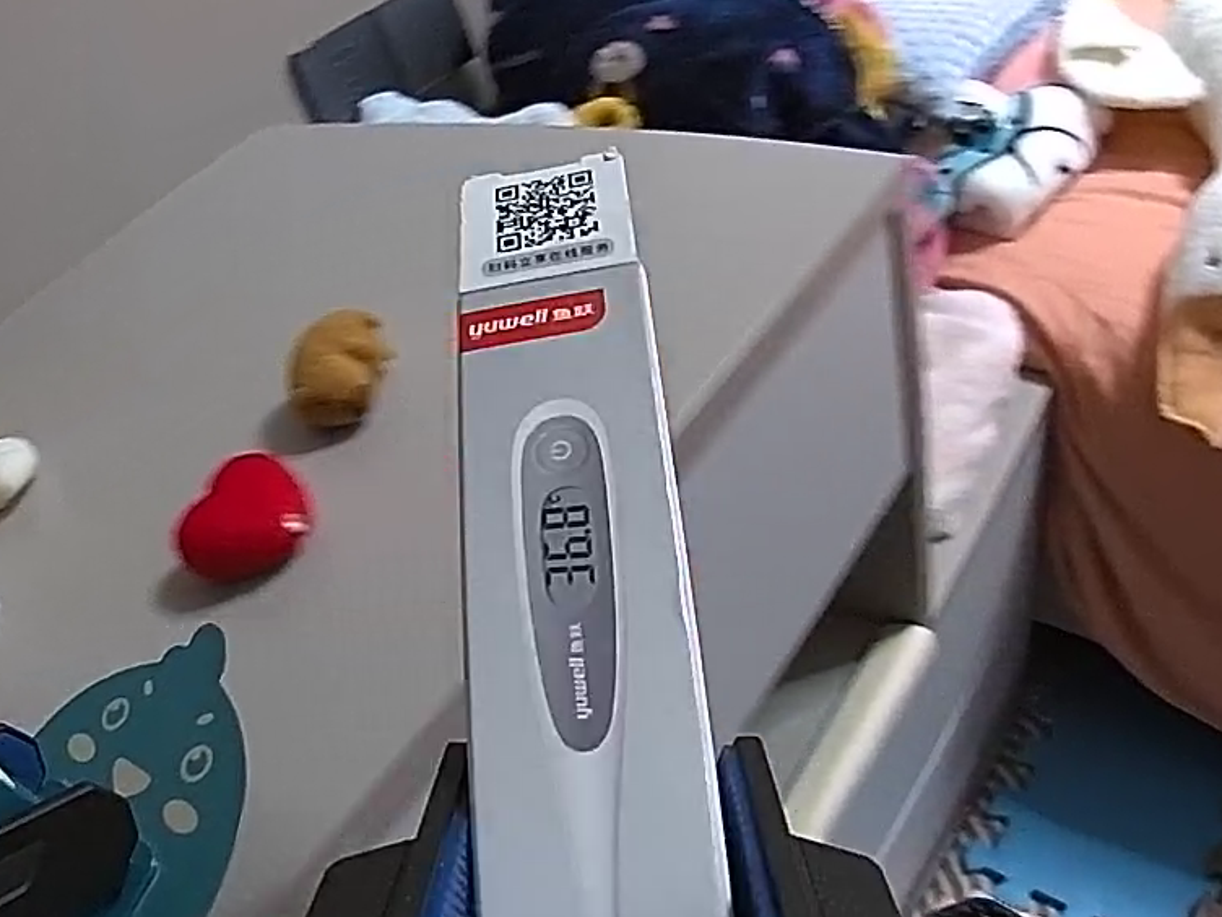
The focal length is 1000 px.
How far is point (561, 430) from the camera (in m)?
0.124
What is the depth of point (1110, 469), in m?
0.744
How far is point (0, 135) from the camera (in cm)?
52.3
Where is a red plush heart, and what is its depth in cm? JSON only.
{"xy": [242, 527], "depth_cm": 30.3}
